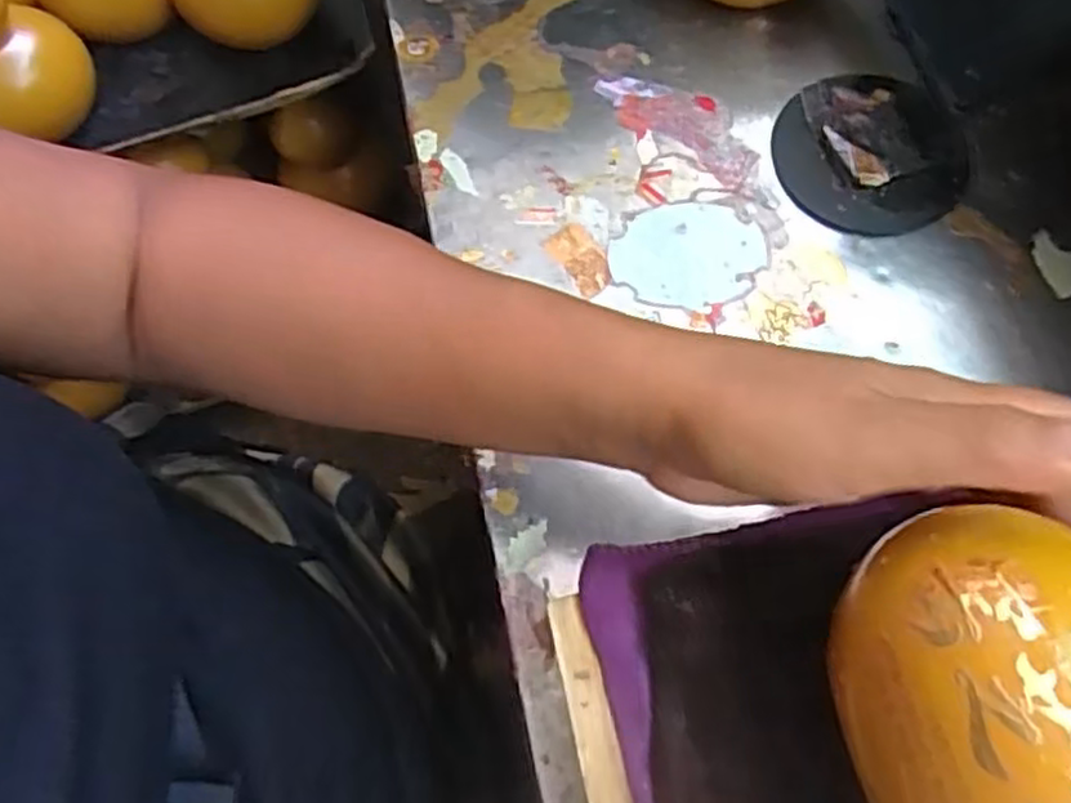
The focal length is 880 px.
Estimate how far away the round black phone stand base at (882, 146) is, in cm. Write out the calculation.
Endpoints: (770, 153), (969, 153)
True size ~ 9.6 cm
Apparent size = 969 - 770 = 199 px
Distance from the camera = focal length * true size / apparent size = 880 * 9.6 / 199 = 42.5 cm
